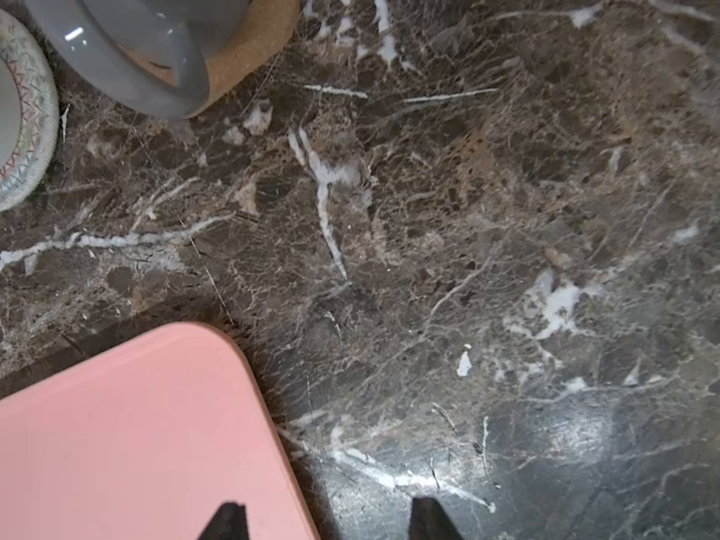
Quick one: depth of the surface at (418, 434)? 20.8 cm
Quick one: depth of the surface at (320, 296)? 20.9 cm
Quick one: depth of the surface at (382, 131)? 19.8 cm
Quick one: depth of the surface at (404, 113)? 19.6 cm
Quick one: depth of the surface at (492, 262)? 19.7 cm
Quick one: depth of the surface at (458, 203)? 19.6 cm
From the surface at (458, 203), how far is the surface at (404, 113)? 4.5 cm
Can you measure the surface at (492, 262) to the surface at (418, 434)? 8.5 cm
